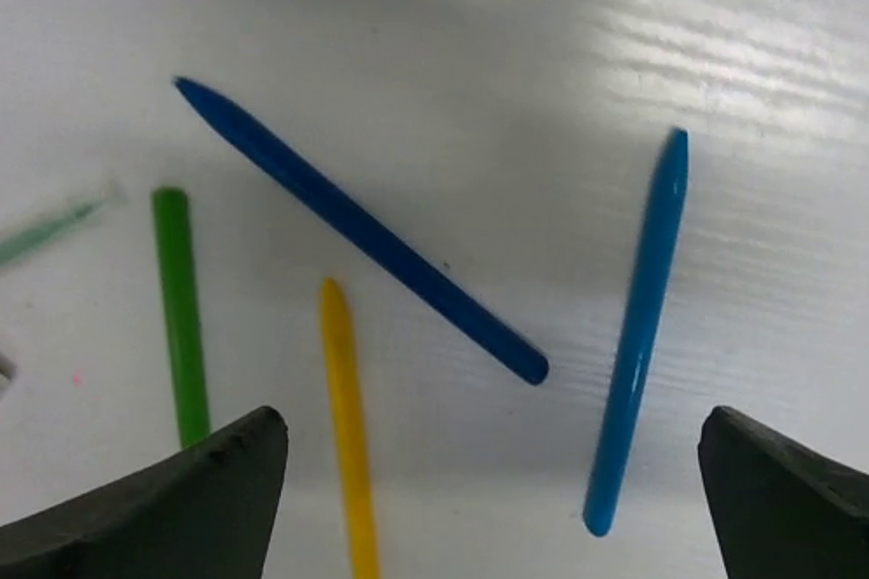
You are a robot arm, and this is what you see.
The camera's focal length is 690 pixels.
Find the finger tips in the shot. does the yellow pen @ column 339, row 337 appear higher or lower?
higher
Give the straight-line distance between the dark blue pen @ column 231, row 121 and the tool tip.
roughly 9.7 cm
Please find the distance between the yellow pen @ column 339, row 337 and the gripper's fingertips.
roughly 5.9 cm
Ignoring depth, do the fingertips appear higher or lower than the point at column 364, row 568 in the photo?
higher
